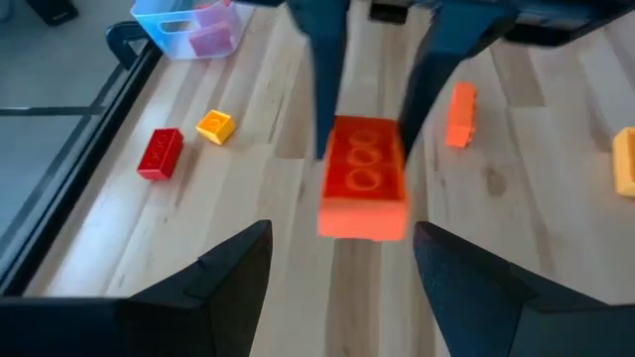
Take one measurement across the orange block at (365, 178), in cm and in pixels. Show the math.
True size ≈ 2.7 cm
Edge pixels: (325, 175), (404, 181)
Apparent size = sqrt((404 - 325)^2 + (181 - 175)^2) = 79 px
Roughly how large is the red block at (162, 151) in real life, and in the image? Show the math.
True size ≈ 6.9 cm
Edge pixels: (151, 179), (173, 128)
Apparent size = sqrt((173 - 151)^2 + (179 - 128)^2) = 56 px
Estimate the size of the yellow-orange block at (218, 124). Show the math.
True size ≈ 3.8 cm
Edge pixels: (207, 137), (227, 114)
Apparent size = sqrt((227 - 207)^2 + (137 - 114)^2) = 30 px
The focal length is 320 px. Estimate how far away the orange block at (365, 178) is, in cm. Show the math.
Distance from the camera = focal length * true size / apparent size = 320 * 2.7 / 79 = 10.9 cm
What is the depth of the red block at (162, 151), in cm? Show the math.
Distance from the camera = focal length * true size / apparent size = 320 * 6.9 / 56 = 39.4 cm
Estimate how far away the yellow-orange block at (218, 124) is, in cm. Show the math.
Distance from the camera = focal length * true size / apparent size = 320 * 3.8 / 30 = 40.5 cm
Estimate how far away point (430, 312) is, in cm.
26.3
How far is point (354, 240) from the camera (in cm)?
30.6
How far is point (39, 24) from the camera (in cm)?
256.8
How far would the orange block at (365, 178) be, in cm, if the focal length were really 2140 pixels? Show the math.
Distance from the camera = focal length * true size / apparent size = 2140 * 2.7 / 79 = 73.1 cm
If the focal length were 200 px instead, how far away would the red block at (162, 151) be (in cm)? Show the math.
Distance from the camera = focal length * true size / apparent size = 200 * 6.9 / 56 = 24.6 cm
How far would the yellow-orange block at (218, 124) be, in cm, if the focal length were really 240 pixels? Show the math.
Distance from the camera = focal length * true size / apparent size = 240 * 3.8 / 30 = 30.4 cm
